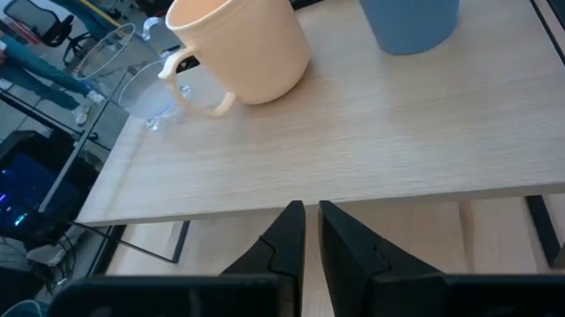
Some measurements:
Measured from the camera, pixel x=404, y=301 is 5 cm away.
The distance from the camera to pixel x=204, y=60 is 22 cm.
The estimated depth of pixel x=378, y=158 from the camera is 18 cm.
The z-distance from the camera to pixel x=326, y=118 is 22 cm.
